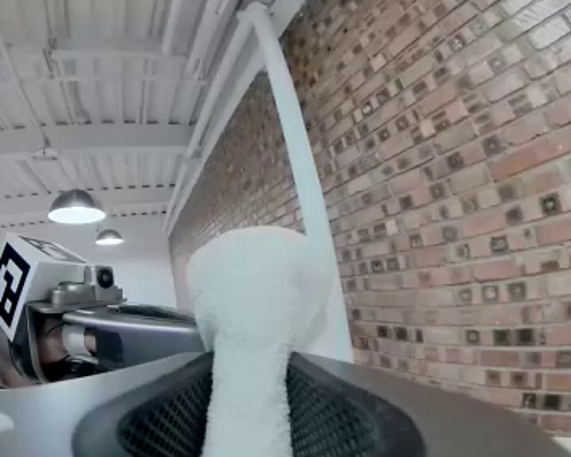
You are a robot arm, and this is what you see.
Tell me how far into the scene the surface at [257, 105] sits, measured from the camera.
1.47 m
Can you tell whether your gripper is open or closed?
It looks closed or nearly so, though a fuzzy white object covers the middle of the view and makes it hard to be certain.
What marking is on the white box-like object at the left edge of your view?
It has a black-and-white square pattern, like a printed fiducial marker.
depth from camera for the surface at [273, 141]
1.36 m
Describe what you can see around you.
I'm looking up past a fuzzy white object in the middle of my view, with dark grey equipment around it. A brick wall rises on the right beside a white pole, and a white ceiling with beams and hanging lamps is on the left. A box with a black-and-white marker and a small camera-like device are also at the left.
